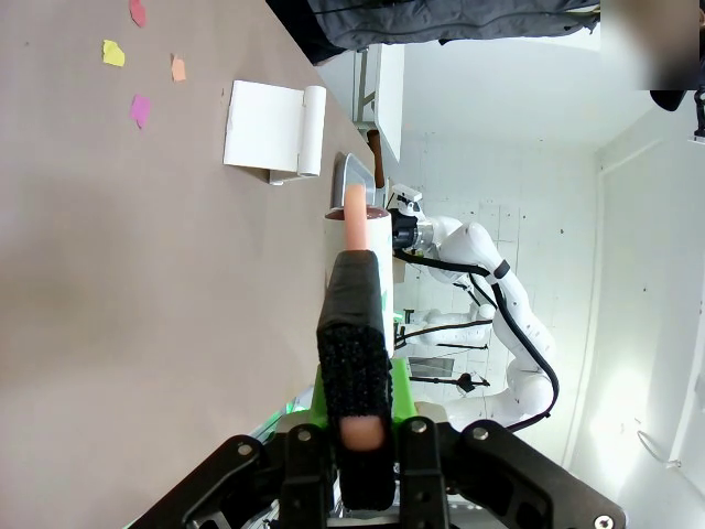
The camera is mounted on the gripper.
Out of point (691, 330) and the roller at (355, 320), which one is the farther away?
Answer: point (691, 330)
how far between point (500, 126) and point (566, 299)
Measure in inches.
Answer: 70.4
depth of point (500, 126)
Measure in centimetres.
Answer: 335.7
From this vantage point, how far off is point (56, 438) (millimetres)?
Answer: 211
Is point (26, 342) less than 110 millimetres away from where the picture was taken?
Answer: no
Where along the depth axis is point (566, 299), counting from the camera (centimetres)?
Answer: 357.0
